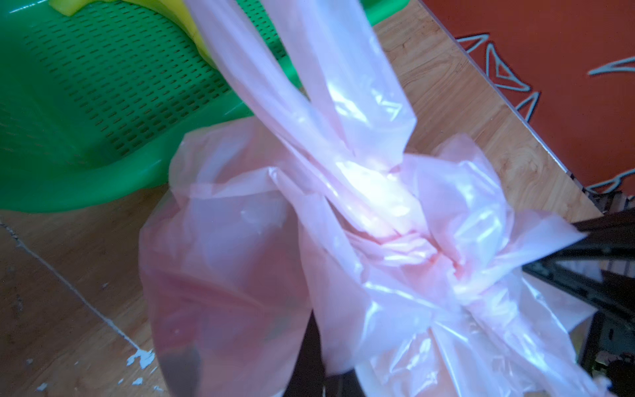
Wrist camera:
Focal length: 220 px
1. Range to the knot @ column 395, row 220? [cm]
Roughly 7.9 cm from the viewpoint.
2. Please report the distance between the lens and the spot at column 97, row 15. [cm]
It's 21.8 cm away.
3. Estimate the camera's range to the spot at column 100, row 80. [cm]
20.4 cm, roughly.
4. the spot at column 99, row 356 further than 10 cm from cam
yes
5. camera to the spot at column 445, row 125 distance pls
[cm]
I'd estimate 31.8 cm.
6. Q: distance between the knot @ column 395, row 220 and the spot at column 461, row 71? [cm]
~39.8 cm
